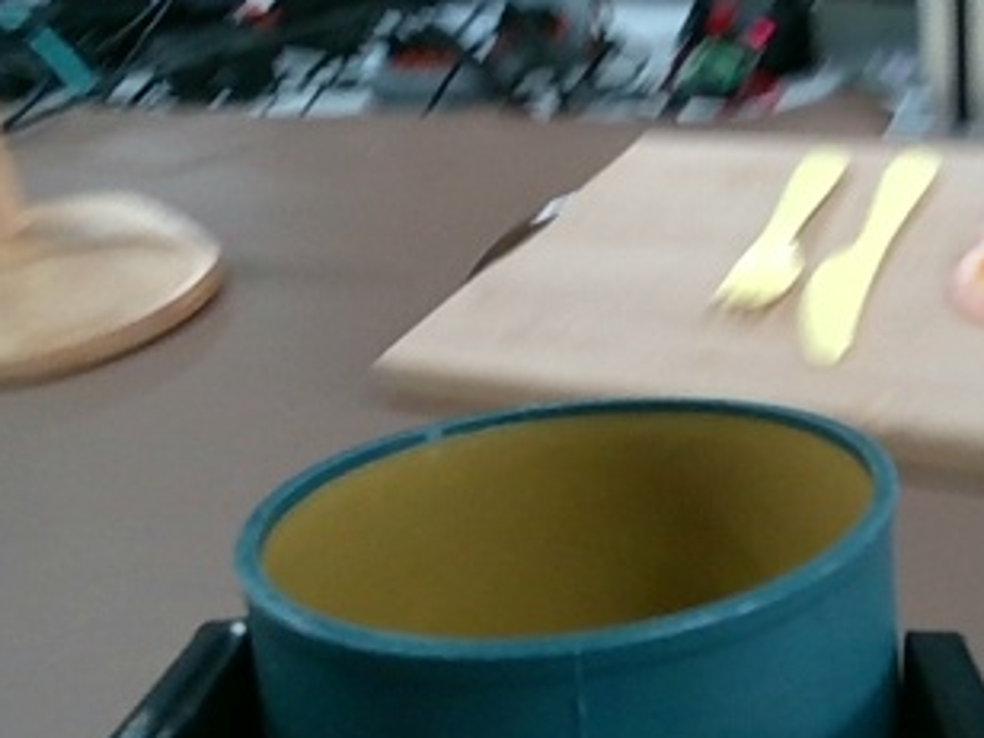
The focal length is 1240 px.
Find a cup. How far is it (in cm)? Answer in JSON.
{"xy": [576, 646], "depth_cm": 11.2}
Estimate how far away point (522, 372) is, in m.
0.43
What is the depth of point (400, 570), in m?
0.16
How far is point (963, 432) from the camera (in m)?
0.37
